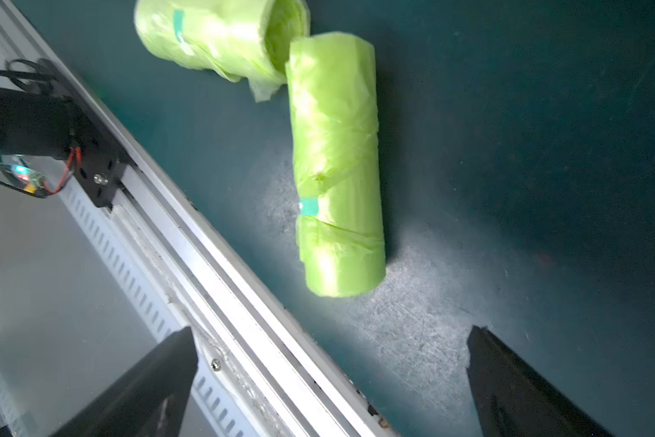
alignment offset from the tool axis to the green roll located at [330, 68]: left 0.1 centimetres; up 7.2 centimetres
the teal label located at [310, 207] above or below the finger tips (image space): above
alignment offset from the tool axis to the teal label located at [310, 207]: left 1.2 centimetres; up 0.7 centimetres
